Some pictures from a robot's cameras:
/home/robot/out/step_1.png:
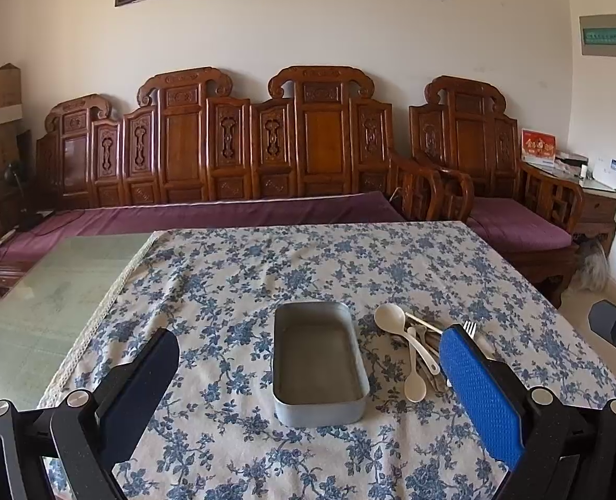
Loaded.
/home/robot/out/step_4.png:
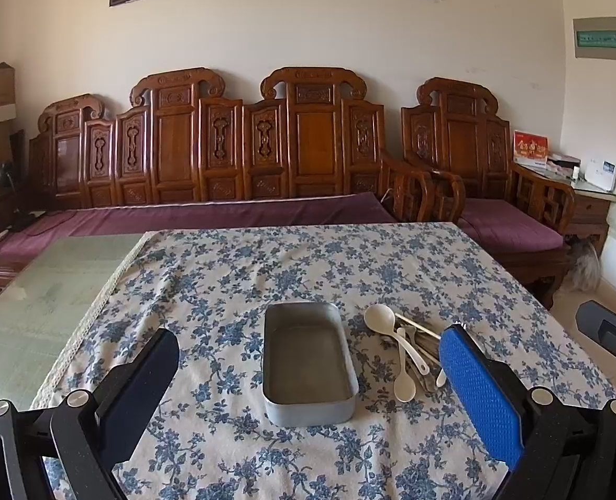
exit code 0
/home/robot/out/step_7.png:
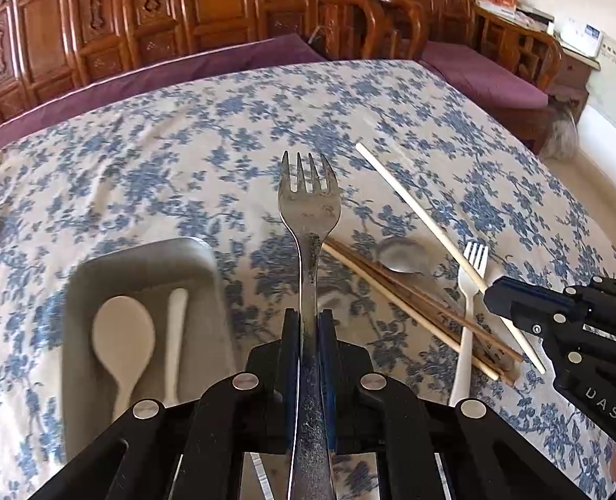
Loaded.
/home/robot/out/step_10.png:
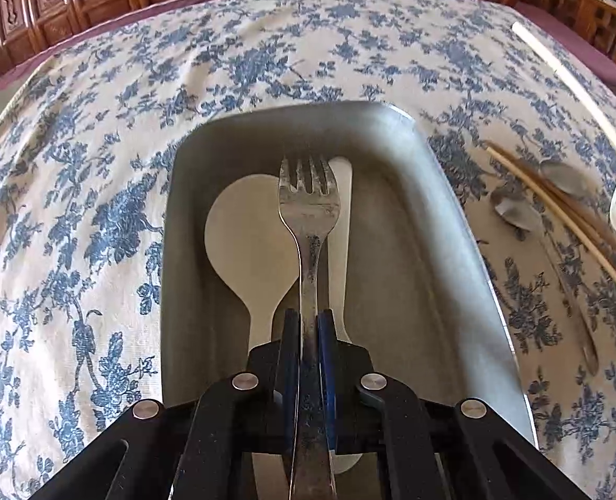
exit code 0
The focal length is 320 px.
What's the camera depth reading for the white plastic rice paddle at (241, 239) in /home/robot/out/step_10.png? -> ~0.16 m
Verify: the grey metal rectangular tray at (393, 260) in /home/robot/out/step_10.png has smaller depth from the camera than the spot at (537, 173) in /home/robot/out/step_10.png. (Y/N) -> Y
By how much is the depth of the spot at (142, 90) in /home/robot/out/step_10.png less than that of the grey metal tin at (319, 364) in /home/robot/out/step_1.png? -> 0.21 m
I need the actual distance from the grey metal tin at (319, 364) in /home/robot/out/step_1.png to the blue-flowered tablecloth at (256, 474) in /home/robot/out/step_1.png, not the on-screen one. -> ~0.21 m
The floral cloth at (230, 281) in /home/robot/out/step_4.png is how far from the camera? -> ~0.70 m
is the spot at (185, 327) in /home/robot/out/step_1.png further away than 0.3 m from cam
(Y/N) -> Y
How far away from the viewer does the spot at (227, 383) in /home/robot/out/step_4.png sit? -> ~0.45 m
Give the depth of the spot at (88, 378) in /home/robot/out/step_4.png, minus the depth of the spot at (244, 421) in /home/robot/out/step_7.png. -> 0.34 m
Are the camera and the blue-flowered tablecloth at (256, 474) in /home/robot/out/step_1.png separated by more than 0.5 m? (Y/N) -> N
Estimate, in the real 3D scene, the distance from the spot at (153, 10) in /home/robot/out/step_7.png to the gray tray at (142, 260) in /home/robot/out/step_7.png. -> ~1.14 m
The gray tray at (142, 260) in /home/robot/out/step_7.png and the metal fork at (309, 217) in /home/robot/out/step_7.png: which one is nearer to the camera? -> the metal fork
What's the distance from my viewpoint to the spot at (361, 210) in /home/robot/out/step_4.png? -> ~1.37 m
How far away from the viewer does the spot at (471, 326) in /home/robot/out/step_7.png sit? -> ~0.23 m
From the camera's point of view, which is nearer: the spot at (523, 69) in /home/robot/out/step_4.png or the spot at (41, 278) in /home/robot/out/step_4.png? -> the spot at (41, 278) in /home/robot/out/step_4.png
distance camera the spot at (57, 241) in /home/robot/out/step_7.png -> ~0.29 m
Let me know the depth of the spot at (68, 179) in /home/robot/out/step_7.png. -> ~0.36 m
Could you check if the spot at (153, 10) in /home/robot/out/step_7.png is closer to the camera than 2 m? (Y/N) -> Y
